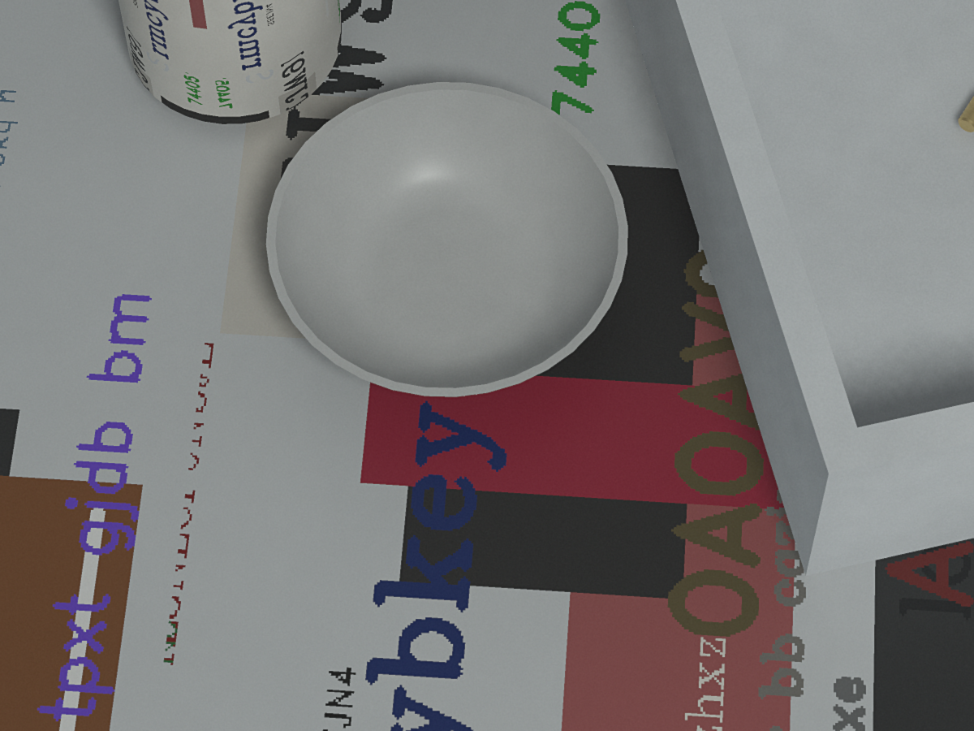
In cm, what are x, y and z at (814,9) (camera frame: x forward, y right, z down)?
(104.7, 11.3, -12.3)

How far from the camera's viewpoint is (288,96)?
101.8cm

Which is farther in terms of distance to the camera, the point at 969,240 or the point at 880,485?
the point at 969,240

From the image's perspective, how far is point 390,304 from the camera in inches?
39.11

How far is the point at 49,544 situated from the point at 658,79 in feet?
0.841

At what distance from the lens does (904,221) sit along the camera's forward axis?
1008mm

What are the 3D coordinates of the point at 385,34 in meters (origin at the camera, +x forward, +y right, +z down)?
(1.046, -0.035, -0.114)

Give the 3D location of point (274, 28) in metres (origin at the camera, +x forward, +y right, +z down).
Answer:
(0.980, -0.069, -0.109)

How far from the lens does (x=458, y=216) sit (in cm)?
100.9

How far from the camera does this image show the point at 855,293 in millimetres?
996

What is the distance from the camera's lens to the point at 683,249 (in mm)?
1007

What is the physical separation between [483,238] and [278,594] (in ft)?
0.463

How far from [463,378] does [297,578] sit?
0.083 meters

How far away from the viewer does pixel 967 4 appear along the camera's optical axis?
104.8 cm

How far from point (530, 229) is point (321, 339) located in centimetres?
8.8

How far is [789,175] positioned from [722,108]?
7.9 centimetres

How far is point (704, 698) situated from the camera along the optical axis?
3.066 feet

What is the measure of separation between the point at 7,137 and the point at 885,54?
0.300 metres

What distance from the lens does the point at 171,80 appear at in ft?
3.307

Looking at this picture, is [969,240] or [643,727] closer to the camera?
[643,727]
